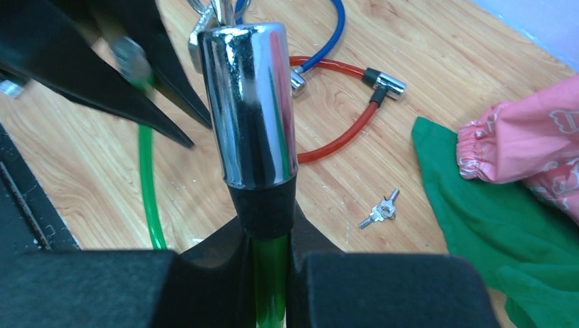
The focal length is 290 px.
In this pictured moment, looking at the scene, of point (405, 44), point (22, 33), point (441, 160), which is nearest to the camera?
point (22, 33)

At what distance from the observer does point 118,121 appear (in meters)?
0.383

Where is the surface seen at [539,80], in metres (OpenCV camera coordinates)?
(0.395, -0.127, 0.456)

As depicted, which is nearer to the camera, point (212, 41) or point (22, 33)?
point (212, 41)

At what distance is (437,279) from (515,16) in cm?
64.2

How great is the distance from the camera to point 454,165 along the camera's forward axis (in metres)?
0.382

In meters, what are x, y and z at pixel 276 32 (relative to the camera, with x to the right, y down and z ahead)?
(-0.002, -0.029, 0.066)

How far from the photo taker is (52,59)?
9.5cm

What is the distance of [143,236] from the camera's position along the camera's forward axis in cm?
32.8

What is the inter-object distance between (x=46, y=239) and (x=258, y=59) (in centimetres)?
38.6

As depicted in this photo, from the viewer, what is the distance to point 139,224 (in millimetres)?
333

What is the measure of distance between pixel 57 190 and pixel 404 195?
418 millimetres

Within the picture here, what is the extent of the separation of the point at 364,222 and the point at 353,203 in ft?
0.083

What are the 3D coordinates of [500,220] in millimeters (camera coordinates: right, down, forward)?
(258, 70, 351)

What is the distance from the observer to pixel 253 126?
2.78 inches

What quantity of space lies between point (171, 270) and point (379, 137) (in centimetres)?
39.3

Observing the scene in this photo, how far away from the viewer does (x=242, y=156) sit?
7.4cm

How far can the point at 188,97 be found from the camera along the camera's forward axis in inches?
6.55

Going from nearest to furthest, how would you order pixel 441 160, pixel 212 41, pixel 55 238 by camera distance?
pixel 212 41 → pixel 55 238 → pixel 441 160

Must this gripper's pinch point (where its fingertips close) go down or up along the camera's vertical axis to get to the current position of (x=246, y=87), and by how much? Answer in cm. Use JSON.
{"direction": "up", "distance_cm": 3.6}

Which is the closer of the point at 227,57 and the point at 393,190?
the point at 227,57

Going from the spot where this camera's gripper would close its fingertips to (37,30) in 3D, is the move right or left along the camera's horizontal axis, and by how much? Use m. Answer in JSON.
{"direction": "left", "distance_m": 0.070}

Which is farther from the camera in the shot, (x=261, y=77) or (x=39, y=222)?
(x=39, y=222)

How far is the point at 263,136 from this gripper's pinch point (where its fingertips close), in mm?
81

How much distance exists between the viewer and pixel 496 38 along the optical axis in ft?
1.597

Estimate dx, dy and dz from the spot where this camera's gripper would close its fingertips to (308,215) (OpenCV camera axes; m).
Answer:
(0.031, 0.044, 0.201)

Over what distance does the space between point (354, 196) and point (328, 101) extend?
0.462ft
